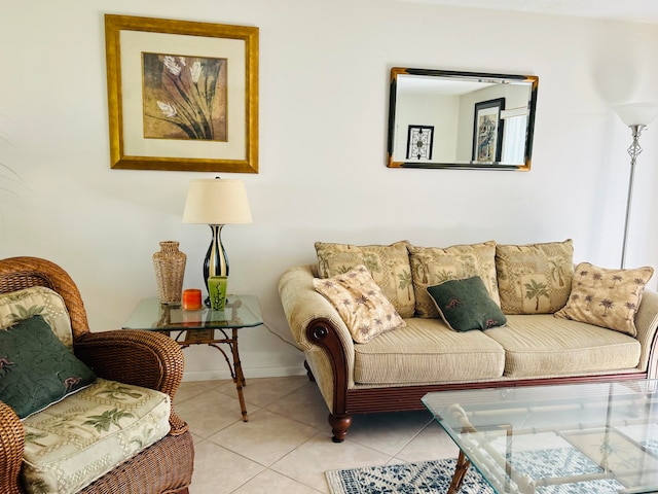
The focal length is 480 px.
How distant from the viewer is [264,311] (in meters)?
3.07

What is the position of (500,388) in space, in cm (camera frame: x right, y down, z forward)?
(79, 65, 223)

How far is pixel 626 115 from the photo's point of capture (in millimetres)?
3064

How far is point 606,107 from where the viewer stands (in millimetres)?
3324

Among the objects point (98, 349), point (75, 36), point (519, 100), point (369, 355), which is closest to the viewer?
point (98, 349)

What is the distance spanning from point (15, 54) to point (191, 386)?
2.09 meters

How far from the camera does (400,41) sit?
3.00 meters

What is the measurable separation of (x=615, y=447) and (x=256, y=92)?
2.44m

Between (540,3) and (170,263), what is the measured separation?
8.84ft

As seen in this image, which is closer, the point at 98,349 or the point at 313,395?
the point at 98,349

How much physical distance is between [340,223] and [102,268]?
1451 mm

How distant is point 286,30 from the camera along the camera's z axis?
112 inches

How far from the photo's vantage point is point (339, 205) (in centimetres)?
307

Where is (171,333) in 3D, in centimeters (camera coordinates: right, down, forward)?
(-97, 54, 299)

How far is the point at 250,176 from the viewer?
9.63 ft

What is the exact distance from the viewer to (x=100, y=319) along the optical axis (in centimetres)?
288

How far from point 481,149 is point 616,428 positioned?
75.8 inches

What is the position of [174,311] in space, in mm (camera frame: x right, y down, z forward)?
(-799, 332, 2502)

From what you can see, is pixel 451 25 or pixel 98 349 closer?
pixel 98 349

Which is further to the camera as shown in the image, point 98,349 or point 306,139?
point 306,139

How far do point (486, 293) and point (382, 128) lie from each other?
120 cm

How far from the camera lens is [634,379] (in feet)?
8.34

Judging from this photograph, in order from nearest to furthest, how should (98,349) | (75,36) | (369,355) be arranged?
(98,349) → (369,355) → (75,36)
